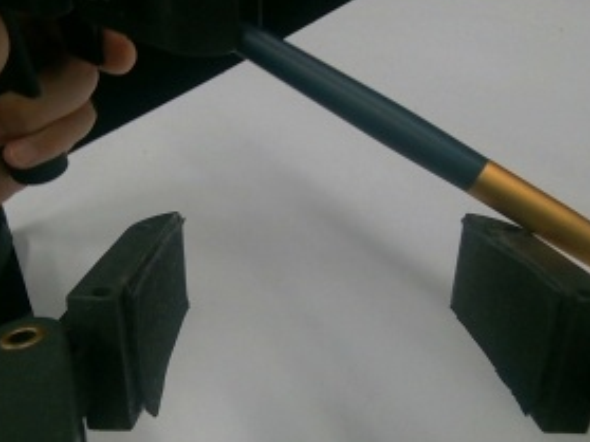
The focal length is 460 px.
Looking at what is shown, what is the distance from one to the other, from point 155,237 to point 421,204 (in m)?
0.19

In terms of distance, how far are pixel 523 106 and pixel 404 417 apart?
217 millimetres

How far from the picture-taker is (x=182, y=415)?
0.630ft

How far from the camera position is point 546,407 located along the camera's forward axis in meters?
0.08

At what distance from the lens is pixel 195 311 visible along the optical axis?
23.5cm

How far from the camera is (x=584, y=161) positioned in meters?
0.24

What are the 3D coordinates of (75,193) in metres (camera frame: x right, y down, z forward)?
(-0.177, -0.022, 0.362)

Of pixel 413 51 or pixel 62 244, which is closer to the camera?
pixel 62 244

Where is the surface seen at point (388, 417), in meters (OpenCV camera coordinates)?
(0.034, 0.073, 0.170)

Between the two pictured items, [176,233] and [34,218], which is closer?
[176,233]

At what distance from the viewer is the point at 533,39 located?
0.36 m

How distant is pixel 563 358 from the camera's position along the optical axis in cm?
7.3

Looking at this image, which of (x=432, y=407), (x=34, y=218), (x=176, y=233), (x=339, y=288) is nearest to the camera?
(x=176, y=233)

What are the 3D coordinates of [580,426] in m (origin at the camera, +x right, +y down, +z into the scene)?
(0.047, 0.034, 0.077)

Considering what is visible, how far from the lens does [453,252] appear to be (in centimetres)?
22.0

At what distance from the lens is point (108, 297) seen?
2.73 inches

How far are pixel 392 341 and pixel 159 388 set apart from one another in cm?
13.0

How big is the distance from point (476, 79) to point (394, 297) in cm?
20.1

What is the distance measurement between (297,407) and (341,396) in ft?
0.06

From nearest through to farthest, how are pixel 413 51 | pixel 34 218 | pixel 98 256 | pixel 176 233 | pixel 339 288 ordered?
1. pixel 176 233
2. pixel 339 288
3. pixel 98 256
4. pixel 34 218
5. pixel 413 51

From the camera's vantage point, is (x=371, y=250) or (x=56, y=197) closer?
(x=371, y=250)

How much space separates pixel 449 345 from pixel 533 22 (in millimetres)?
310

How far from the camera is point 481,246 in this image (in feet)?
0.31
